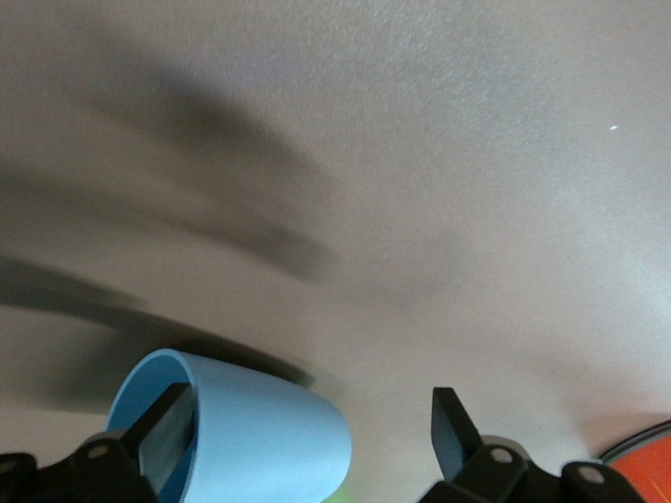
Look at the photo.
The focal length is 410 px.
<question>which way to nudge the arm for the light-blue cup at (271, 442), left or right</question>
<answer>The light-blue cup at (271, 442)? left.</answer>
